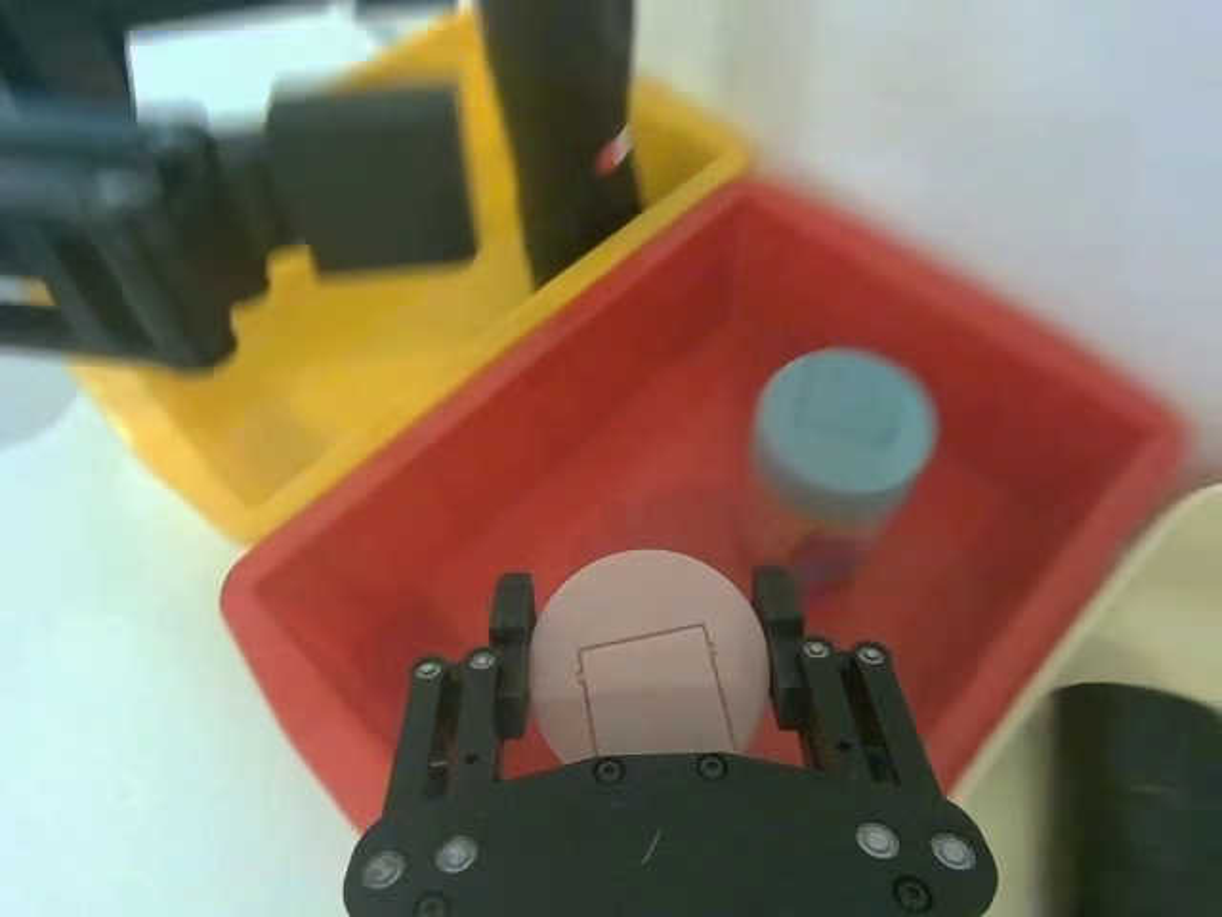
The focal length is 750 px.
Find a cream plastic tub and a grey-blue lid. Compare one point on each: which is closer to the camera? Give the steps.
Cream plastic tub: at (1152, 629), depth ≈ 25.2 cm
Grey-blue lid: at (846, 421), depth ≈ 21.3 cm
Compare the depths: 21.3 < 25.2
Answer: grey-blue lid
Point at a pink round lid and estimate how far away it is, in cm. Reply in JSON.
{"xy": [646, 644], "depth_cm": 14.0}
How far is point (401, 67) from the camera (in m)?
0.355
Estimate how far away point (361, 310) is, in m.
0.357
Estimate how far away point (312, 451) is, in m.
0.318
